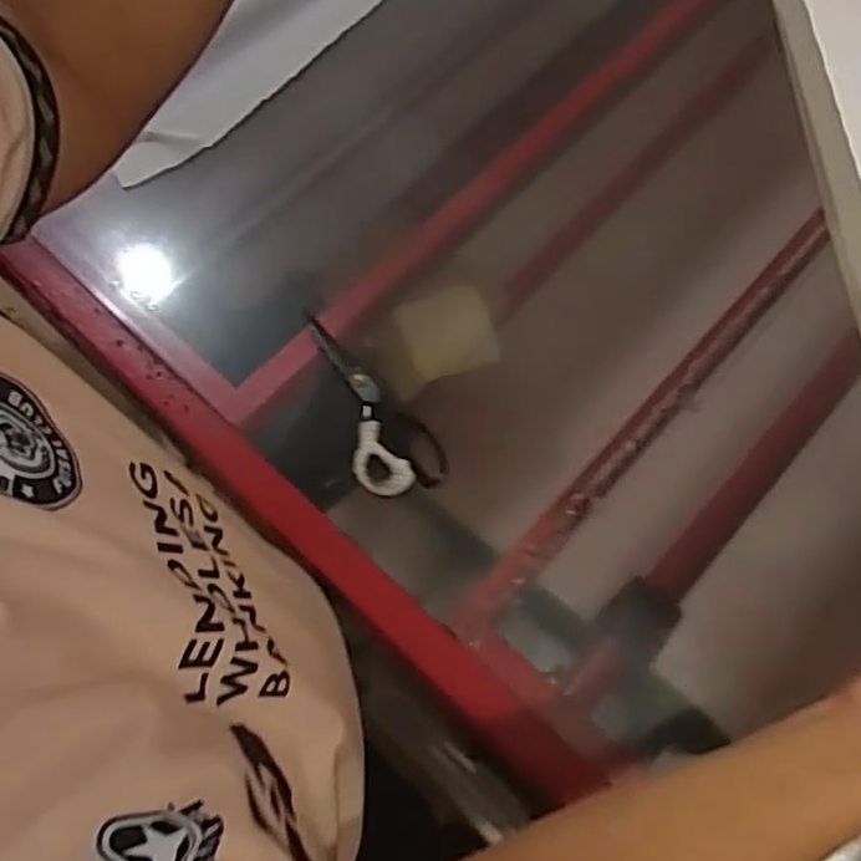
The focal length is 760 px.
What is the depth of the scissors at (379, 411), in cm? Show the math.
Opposite edges: (306, 322), (447, 460)
Actual size across the view ≈ 19.2 cm
Apparent size = √((447 − 306)² + (460 − 322)²) = 197 px
Distance from the camera = focal length × actual size / apparent size = 760 × 19.2 / 197 = 74.1 cm
